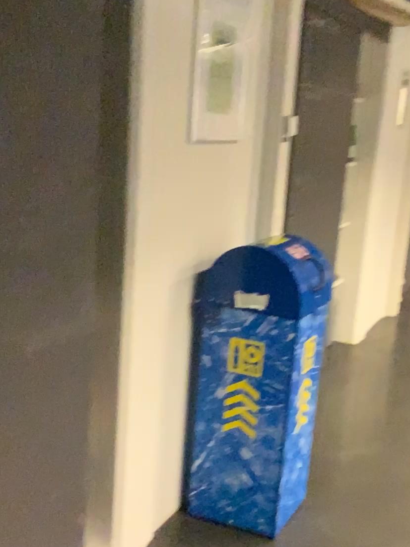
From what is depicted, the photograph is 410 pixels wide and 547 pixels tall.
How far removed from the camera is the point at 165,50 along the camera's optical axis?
2.50 m

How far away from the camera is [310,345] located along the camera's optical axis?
9.90 feet

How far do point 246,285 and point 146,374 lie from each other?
466 mm

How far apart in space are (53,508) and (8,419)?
44cm

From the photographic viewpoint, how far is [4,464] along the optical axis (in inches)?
83.2

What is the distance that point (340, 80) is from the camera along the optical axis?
4.38 m

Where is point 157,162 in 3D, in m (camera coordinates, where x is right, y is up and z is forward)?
(-0.15, 0.35, 2.58)

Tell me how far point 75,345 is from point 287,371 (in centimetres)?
81

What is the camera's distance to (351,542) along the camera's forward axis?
9.60 ft

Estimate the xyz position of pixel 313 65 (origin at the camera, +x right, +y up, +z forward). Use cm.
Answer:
(56, 106, 409)

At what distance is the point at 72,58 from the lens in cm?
215

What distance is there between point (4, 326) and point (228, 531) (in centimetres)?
137

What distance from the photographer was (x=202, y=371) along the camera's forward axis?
2885mm

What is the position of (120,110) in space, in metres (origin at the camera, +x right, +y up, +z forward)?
(-0.25, 0.48, 2.40)

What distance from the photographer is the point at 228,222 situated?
126 inches

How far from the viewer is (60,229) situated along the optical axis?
7.31 ft
